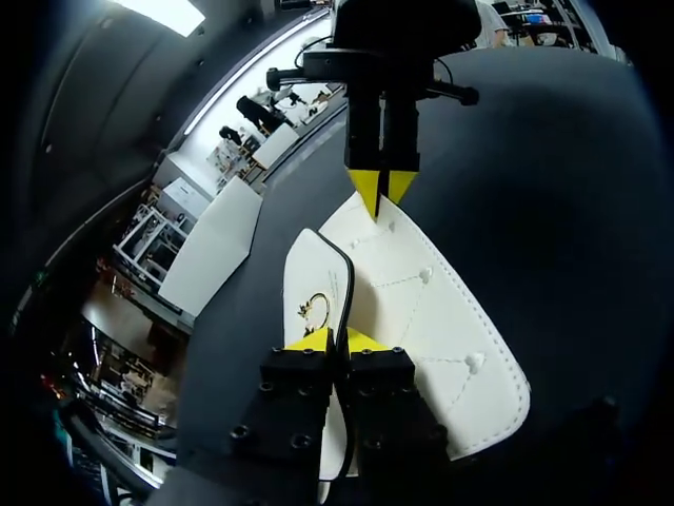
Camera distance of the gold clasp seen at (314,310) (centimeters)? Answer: Roughly 14.7 cm.
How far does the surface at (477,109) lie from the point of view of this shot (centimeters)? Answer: Roughly 23.9 cm.
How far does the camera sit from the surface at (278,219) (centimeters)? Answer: Roughly 51.2 cm.
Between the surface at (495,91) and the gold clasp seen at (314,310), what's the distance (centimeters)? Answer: Roughly 43.3 cm.
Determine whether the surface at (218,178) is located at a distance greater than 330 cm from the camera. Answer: Yes.
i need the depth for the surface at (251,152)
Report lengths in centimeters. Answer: Roughly 493.4 cm.
